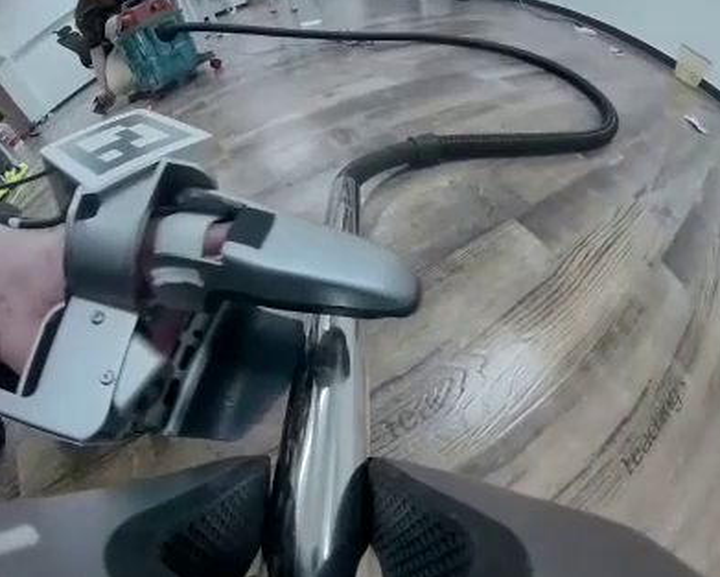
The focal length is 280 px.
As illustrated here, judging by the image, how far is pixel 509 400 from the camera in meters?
0.263

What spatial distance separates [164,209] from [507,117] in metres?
0.715

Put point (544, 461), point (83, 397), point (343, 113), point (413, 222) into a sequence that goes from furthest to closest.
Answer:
point (343, 113), point (413, 222), point (544, 461), point (83, 397)

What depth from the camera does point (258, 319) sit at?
0.467 feet

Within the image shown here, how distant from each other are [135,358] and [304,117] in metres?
0.687

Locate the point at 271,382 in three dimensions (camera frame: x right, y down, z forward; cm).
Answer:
(-4.5, 4.8, 13.3)

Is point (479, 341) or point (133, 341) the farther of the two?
point (479, 341)

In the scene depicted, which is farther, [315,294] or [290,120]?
[290,120]

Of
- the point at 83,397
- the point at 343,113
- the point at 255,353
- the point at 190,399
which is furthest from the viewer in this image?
the point at 343,113

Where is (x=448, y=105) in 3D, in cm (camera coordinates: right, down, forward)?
(20.8, -41.8, 59.5)

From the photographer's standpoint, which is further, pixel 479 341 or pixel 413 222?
pixel 413 222

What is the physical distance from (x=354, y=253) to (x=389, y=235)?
0.294 m

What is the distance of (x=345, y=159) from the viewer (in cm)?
49.5

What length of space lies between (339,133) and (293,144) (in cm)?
9.6

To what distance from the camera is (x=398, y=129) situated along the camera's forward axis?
1.774 feet

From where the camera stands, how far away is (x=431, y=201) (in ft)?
1.376

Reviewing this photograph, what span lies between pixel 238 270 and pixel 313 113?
670 millimetres

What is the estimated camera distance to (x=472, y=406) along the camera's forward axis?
0.863ft

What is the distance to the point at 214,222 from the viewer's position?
9.7 centimetres

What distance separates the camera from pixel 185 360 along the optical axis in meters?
0.117

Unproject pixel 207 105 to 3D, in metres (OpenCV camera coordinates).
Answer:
(-0.474, -0.615, 0.771)

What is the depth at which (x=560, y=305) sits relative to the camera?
318 millimetres

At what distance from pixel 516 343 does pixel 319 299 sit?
28.0cm
